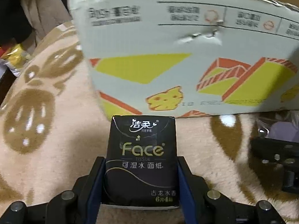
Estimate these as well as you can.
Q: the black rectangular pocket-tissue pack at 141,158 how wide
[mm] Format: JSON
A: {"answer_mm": 44}
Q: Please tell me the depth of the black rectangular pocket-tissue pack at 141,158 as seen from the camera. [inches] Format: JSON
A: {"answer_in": 4.2}
